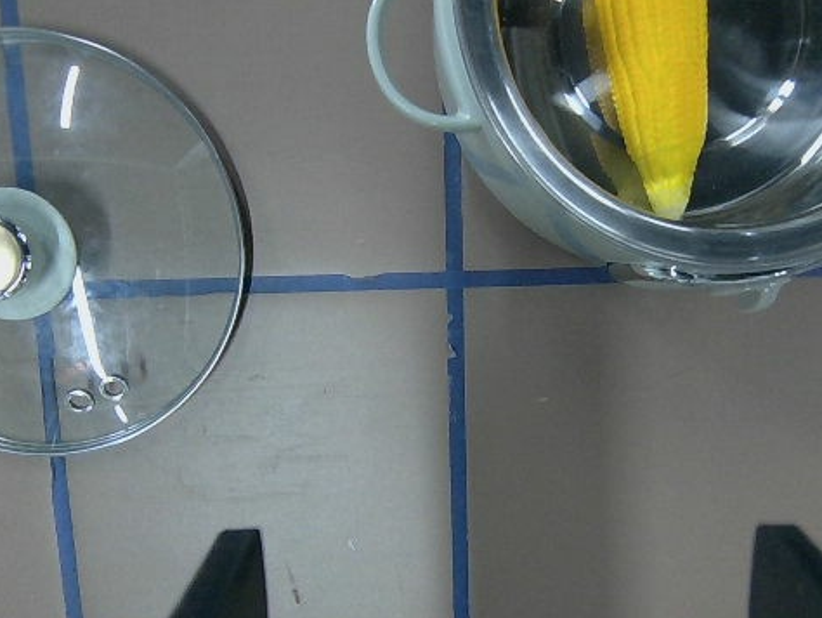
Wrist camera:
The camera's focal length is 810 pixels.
Query: Would you need to slide right to line up with the lid @ 65,217? Return a boolean.
Result: false
Query: I need the approach-axis distance from the fingertips to the lid @ 65,217. A rough figure will do.
Result: 31 centimetres along the approach axis.
Query: In this wrist-cam shot, should you move up or down to point straight at the lid @ 65,217?
Result: Up in the wrist-cam view.
